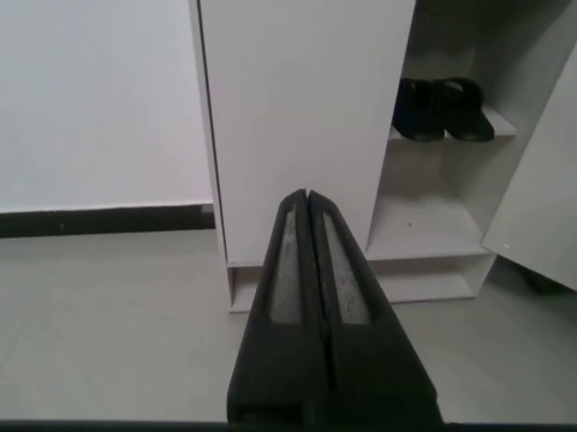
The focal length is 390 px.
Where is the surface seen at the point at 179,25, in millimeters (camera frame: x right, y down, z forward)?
(-164, -286, 592)

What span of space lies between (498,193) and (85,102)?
2.214ft

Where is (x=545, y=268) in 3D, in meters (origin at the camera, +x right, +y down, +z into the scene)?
(0.377, 0.077, 0.593)

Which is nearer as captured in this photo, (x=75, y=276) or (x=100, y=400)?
(x=100, y=400)

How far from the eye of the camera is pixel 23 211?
757 mm

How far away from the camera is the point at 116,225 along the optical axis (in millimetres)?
794

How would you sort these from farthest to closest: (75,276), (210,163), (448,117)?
(75,276) → (448,117) → (210,163)

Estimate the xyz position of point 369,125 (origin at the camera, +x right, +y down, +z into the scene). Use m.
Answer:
(0.095, -0.107, 0.473)

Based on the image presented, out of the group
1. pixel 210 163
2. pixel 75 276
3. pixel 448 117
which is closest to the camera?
pixel 210 163

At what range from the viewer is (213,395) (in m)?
0.57

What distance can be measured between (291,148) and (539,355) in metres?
0.54

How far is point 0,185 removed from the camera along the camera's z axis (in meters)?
0.72

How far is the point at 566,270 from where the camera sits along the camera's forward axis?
0.58 metres

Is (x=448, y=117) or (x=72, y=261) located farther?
(x=72, y=261)

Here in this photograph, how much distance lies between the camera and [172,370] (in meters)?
0.60

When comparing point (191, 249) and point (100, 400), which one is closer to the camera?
point (100, 400)

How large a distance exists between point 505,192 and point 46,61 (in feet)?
2.34

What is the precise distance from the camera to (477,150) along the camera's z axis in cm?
66.7

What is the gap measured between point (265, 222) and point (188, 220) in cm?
32.0

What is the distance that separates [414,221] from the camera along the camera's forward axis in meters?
0.69

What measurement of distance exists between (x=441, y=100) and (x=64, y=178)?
66.8cm

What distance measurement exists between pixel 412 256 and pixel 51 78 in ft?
2.10

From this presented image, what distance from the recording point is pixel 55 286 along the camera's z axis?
27.96 inches
